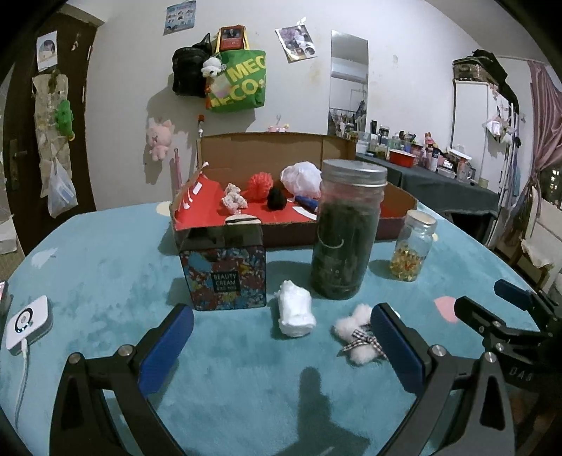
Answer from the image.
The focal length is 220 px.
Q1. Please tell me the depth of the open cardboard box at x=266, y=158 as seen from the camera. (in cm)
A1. 45.8

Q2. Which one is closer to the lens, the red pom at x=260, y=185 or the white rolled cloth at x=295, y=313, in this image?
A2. white rolled cloth

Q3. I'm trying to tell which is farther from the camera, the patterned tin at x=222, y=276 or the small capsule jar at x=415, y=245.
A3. small capsule jar

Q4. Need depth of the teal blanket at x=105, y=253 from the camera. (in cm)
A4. 25.0

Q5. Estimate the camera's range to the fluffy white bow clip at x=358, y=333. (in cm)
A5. 15.2

